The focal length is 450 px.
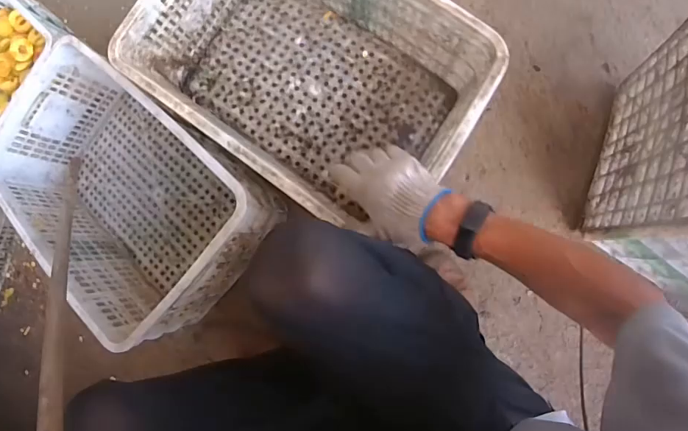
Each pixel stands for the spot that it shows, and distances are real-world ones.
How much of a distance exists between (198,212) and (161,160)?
14.8 centimetres

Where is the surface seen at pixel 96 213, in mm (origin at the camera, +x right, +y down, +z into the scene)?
(-567, 1, 932)

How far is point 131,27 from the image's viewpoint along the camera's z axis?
609 millimetres

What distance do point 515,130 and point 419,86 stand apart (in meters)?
0.214

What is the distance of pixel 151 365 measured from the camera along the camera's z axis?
90.1cm

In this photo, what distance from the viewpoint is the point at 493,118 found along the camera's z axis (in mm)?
870

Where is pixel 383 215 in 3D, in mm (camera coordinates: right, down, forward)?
(48, 1, 546)

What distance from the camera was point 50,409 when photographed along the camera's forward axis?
32.1 centimetres

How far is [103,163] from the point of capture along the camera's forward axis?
0.927m

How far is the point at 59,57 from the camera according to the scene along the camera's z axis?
2.295 ft

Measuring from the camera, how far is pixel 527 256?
42.2 centimetres

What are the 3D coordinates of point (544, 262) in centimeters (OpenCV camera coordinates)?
(19.9, 4.6, 40.9)

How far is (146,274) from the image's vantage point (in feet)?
2.939

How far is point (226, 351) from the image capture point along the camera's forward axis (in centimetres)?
87.0
